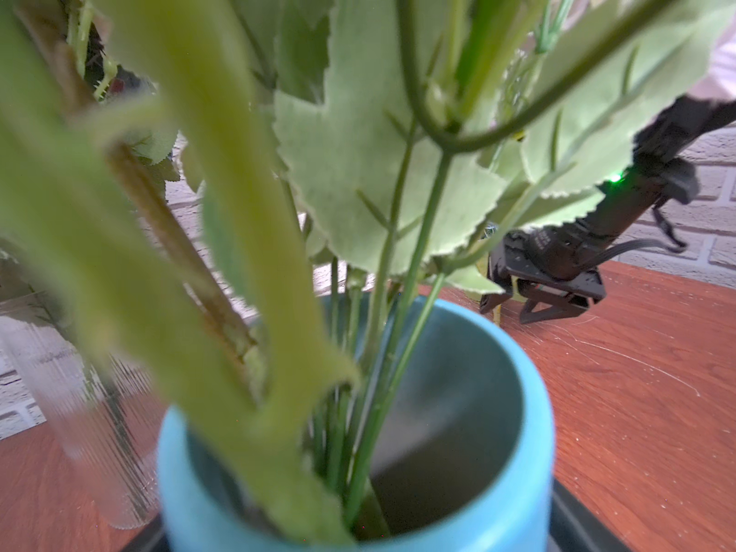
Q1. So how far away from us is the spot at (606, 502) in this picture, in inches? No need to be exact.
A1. 9 inches

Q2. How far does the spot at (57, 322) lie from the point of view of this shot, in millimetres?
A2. 215 millimetres

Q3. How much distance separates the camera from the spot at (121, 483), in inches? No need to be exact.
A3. 10 inches

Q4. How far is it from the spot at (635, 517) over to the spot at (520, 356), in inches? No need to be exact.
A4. 10 inches

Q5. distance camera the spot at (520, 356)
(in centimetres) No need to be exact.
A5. 8 centimetres

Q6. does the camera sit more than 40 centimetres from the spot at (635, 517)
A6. no

